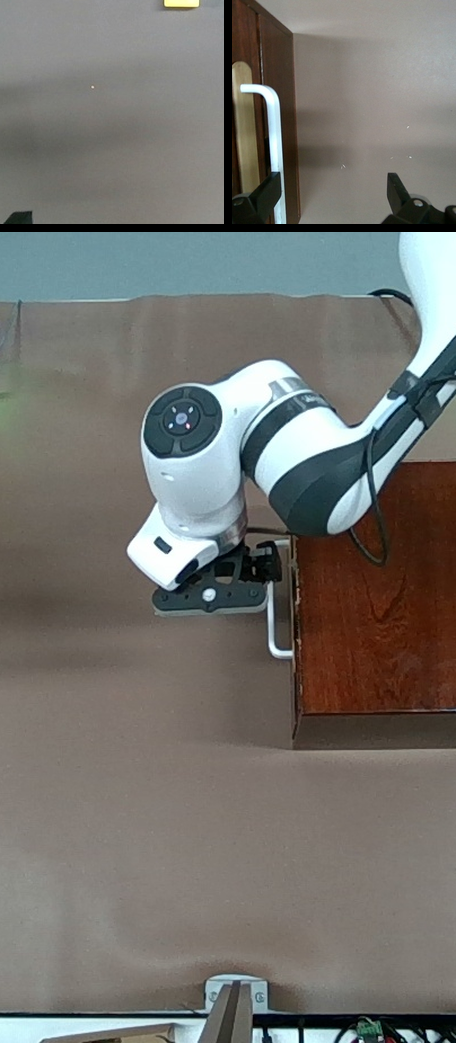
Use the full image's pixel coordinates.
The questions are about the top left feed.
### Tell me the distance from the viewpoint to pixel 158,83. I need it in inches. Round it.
Roughly 23 in.

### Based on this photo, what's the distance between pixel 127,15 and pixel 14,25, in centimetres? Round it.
Roughly 18 cm.

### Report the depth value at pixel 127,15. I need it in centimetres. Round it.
Roughly 57 cm.

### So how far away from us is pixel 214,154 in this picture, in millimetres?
Roughly 603 mm.

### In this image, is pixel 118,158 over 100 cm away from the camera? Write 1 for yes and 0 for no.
0

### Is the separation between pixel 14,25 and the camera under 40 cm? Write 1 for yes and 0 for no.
0

